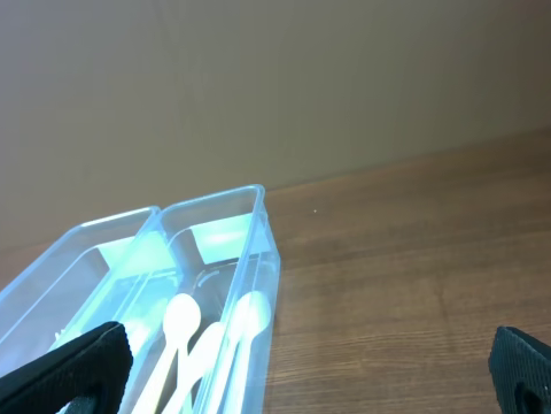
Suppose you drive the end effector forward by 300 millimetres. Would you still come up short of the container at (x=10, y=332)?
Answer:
No
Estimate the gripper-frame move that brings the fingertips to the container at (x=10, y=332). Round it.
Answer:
Left: 30 centimetres; down: 20 centimetres; forward: 21 centimetres
